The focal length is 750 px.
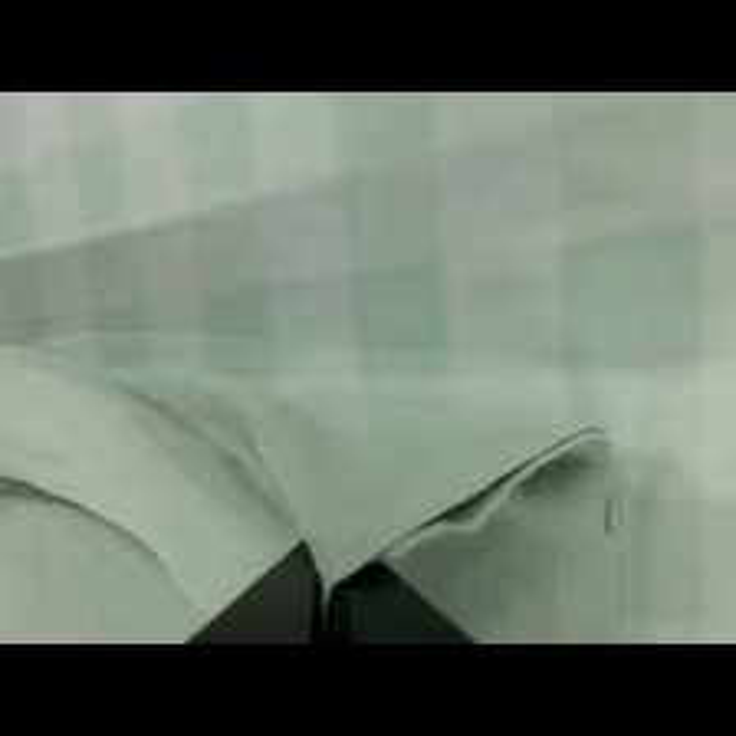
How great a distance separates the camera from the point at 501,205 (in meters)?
0.234

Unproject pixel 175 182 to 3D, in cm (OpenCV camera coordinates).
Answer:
(-6.1, -9.6, 31.8)

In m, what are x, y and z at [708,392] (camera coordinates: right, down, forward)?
(0.107, -0.004, 0.208)

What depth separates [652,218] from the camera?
209 mm

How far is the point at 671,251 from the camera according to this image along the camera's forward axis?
0.207 m

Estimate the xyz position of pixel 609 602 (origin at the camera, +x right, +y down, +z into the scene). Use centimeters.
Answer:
(9.0, 6.0, 23.3)

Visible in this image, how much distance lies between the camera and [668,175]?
204 mm

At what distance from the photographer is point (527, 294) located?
23.4cm

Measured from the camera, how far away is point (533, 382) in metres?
0.238

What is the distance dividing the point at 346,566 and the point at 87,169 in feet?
0.855

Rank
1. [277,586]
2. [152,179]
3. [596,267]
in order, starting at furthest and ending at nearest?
[152,179]
[596,267]
[277,586]

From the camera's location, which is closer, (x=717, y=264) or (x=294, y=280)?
(x=717, y=264)

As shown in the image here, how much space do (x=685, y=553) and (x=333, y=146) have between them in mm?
175

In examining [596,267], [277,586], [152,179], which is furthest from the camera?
[152,179]

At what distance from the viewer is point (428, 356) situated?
26.0 centimetres

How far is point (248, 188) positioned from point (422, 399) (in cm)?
11.0

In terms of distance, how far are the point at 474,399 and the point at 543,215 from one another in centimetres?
6.3

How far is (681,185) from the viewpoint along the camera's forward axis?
203 millimetres

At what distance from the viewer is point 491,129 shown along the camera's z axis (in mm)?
232

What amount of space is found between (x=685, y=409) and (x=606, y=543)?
0.048 metres

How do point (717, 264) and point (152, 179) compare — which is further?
point (152, 179)

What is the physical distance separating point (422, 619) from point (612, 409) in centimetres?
11.4
